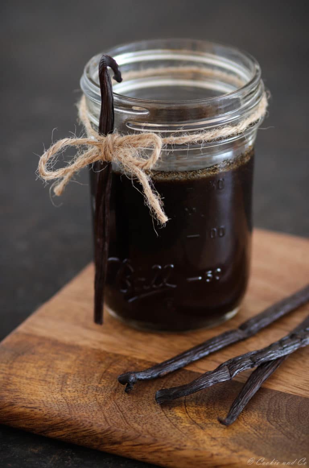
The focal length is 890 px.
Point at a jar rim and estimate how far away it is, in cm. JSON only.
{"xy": [180, 42], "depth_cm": 36.6}
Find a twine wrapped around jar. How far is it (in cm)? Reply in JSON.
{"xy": [131, 153], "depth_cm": 31.5}
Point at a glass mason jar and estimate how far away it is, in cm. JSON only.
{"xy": [184, 182], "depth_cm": 32.6}
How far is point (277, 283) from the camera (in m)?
0.393
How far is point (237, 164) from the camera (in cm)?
33.5
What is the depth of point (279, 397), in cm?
32.1
